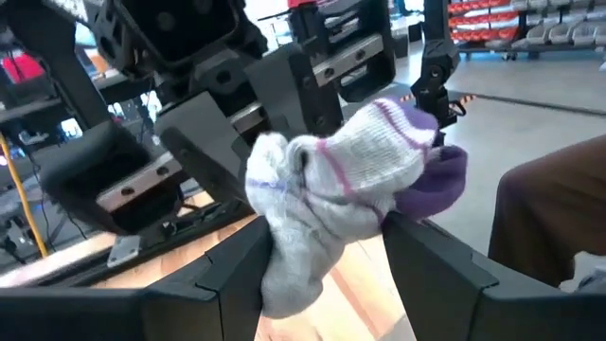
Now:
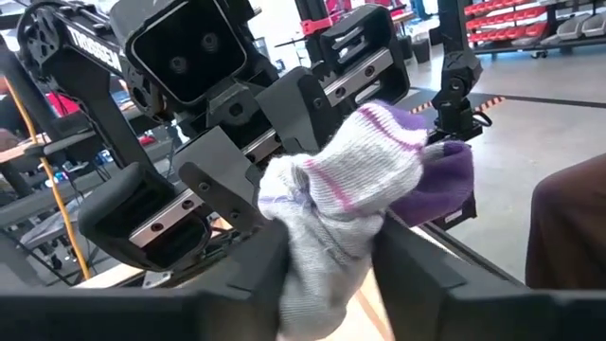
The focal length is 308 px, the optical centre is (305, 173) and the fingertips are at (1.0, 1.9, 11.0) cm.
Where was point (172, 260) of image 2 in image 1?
[142, 226]
